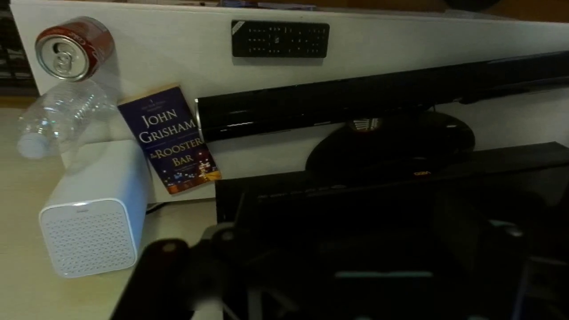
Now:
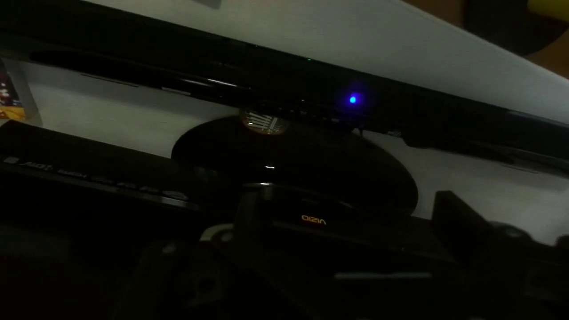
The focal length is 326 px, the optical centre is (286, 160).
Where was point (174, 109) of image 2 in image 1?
[303, 137]
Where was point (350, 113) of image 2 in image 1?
[424, 97]
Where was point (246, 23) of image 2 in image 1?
[340, 67]
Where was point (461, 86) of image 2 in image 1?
[482, 53]
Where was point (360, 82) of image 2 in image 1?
[423, 76]
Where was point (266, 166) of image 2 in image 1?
[372, 152]
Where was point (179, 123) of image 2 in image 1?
[307, 145]
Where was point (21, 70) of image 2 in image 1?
[208, 148]
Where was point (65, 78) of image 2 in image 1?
[234, 143]
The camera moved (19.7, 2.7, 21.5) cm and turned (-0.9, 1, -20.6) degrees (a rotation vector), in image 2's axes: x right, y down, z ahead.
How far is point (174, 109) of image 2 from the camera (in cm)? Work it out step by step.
Match in image 1: (303, 137)
Lens distortion: small
Corrected for the turn = (303, 137) rotated by (0.9, -1, 20.6) degrees = (305, 138)
Parallax in x = 305 − 174 = 131 px
Pixels from centre = 305 − 286 = 19 px
Depth = (focal length × move right − pixels from centre × move ahead) ÷ parallax = (326 × 19.7 − 19 × 21.5) ÷ 131 = (6422.2 − 408.5) ÷ 131 = 6013.7 ÷ 131 = 45.9 cm
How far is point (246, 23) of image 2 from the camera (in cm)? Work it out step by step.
Match in image 1: (340, 67)
Lens distortion: small
Corrected for the turn = (340, 67) rotated by (0.9, -1, 20.6) degrees = (365, 86)
Parallax in x = 365 − 246 = 119 px
Pixels from centre = 365 − 286 = 79 px
Depth = (focal length × move right − pixels from centre × move ahead) ÷ parallax = (326 × 19.7 − 79 × 21.5) ÷ 119 = (6422.2 − 1698.5) ÷ 119 = 4723.7 ÷ 119 = 39.7 cm
